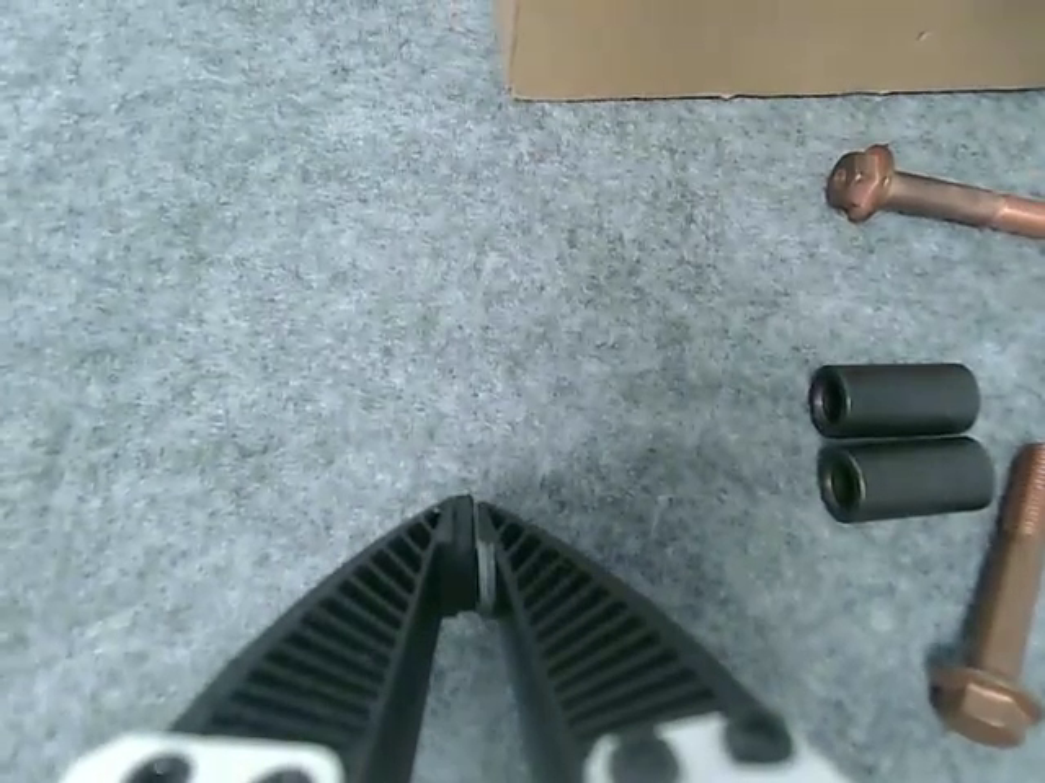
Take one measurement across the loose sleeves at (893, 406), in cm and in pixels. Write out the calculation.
Physical size ≈ 1.7 cm
Edge pixels: (892, 364), (895, 436)
Apparent size = sqrt((895 - 892)^2 + (436 - 364)^2) = 72 px
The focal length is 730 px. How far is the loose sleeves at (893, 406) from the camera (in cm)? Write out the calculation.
Depth = focal length * physical size / apparent size = 730 * 1.7 / 72 = 17.2 cm
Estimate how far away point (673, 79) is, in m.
0.217
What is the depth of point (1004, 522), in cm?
17.7
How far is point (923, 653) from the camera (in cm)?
16.7
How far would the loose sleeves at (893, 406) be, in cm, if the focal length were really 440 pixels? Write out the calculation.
Depth = focal length * physical size / apparent size = 440 * 1.7 / 72 = 10.4 cm
